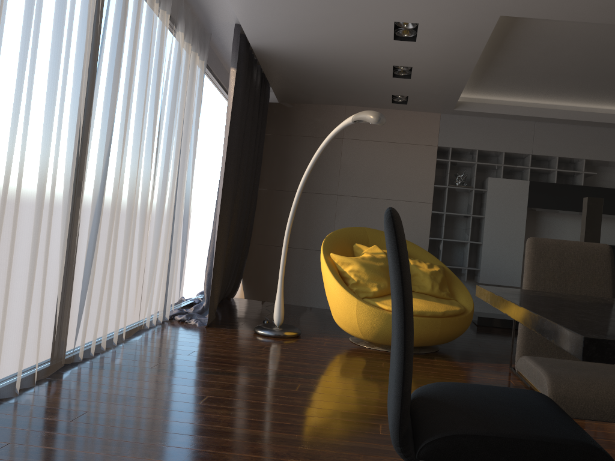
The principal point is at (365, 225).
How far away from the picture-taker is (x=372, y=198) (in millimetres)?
6421

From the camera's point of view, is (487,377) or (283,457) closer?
(283,457)

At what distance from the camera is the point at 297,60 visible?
195 inches

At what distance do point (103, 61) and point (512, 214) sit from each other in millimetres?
4712

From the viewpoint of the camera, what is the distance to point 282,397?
2824 millimetres

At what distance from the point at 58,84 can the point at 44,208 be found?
0.61m

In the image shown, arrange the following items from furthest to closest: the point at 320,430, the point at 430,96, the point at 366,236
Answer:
the point at 430,96, the point at 366,236, the point at 320,430

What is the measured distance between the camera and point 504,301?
4.72 ft

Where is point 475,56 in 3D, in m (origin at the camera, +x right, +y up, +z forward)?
(0.93, 1.41, 4.43)

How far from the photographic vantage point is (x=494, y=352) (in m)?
4.66

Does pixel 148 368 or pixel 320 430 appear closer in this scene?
pixel 320 430

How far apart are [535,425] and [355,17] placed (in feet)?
11.0

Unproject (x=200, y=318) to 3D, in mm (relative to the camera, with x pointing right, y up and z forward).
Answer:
(-1475, -834, 4728)

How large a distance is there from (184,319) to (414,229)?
290cm

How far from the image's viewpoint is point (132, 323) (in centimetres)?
383

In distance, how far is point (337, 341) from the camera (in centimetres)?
450

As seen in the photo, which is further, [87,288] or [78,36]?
[87,288]

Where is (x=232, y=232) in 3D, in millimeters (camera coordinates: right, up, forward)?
(-1386, -76, 5487)

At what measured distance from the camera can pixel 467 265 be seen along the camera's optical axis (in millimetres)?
6345

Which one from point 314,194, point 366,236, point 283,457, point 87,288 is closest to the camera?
point 283,457

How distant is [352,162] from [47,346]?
4.25m

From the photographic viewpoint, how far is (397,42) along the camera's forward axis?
4278 millimetres

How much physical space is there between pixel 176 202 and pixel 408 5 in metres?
2.56
